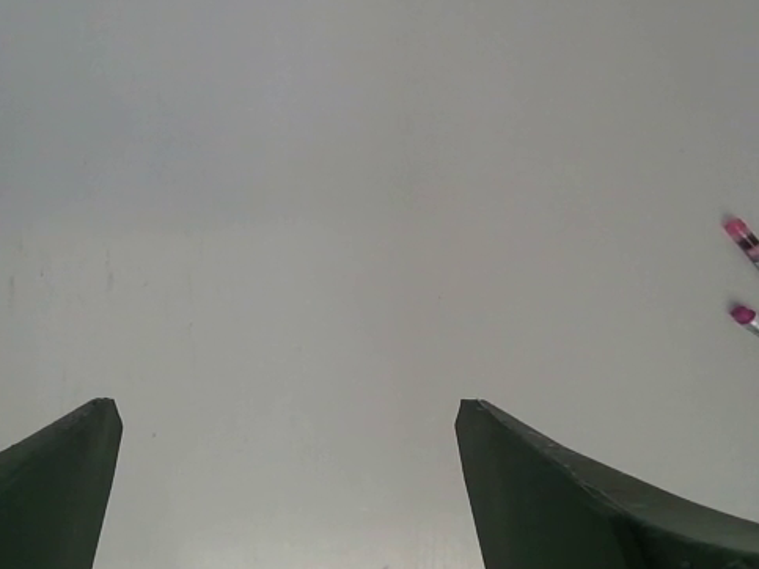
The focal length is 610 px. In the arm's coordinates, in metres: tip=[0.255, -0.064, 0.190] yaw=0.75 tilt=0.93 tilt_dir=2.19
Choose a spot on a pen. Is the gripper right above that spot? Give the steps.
Pen: at (736, 227)
Where the gripper would land: (231, 385)
Gap right in the image ≈ 0.312 m
Gap up in the image ≈ 0.092 m
Image right, in the arm's axes = (cos(yaw), sin(yaw)) = (cos(0.75), sin(0.75)) = (0.732, 0.682)
Image up, in the arm's axes = (-sin(yaw), cos(yaw)) = (-0.682, 0.732)
Move = gap right * image right + gap up * image up = 0.312 * (0.732, 0.682) + 0.092 * (-0.682, 0.732) = (0.166, 0.280) m
Target = tip + move = (0.255, -0.064) + (0.166, 0.280) = (0.421, 0.216) m
Distance to move = sqrt(0.166^2 + 0.280^2) = 0.326 m
Lined up (within 0.02 m)? 0.326 >= 0.02, so no
